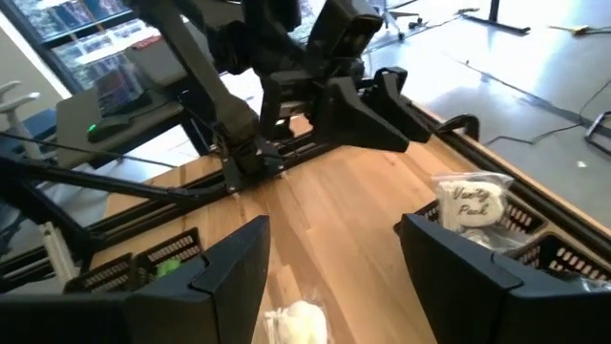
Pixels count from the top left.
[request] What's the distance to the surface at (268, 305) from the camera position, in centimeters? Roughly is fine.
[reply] Roughly 44 centimeters from the viewpoint.
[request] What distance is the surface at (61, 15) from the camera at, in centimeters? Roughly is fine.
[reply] The depth is 281 centimeters.
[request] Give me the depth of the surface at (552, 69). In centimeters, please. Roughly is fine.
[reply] 211 centimeters.
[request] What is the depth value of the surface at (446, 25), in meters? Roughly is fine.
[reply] Roughly 3.08 meters from the viewpoint.
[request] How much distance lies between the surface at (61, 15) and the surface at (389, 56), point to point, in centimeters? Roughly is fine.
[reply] They're about 305 centimeters apart.
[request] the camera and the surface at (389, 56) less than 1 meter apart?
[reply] no
